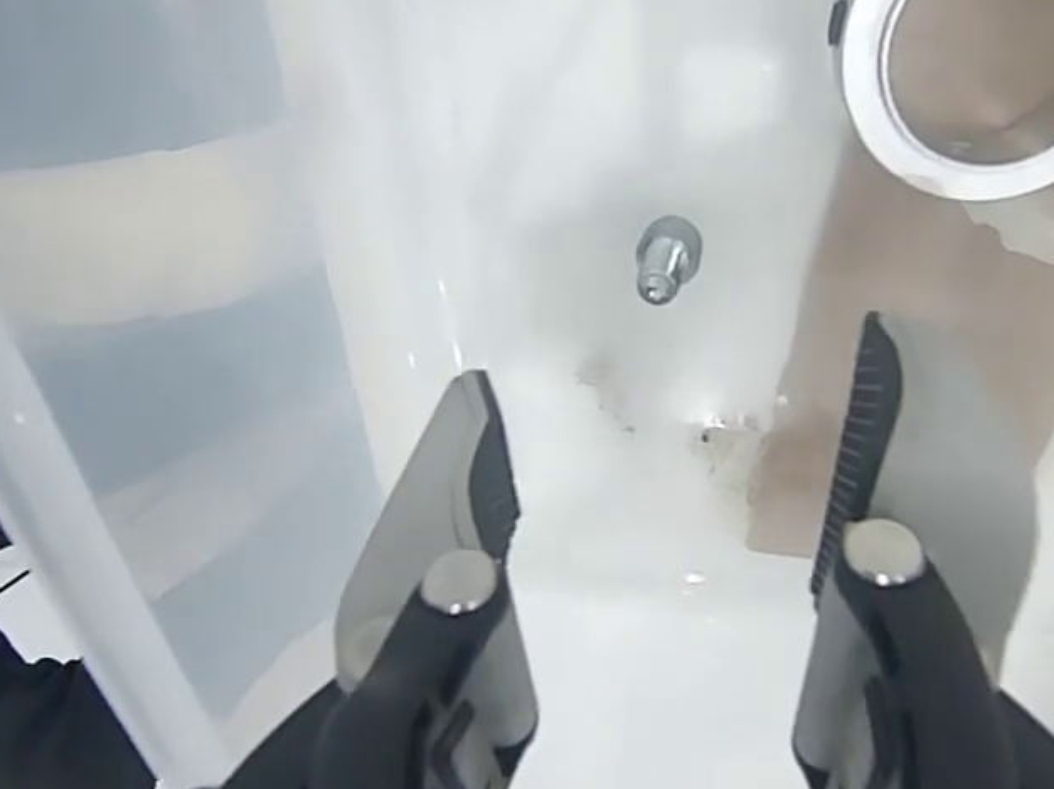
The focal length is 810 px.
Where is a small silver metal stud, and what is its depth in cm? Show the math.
Location: (667, 258)
Endpoints: (668, 216), (668, 303)
Size in pixels = 303 − 216 = 87 px
Real size ≈ 1.7 cm
Distance = focal length × real size ÷ size in pixels = 810 × 1.7 ÷ 87 = 15.8 cm
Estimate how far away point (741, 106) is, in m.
0.145
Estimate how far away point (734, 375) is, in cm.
17.7
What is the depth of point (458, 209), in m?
0.158
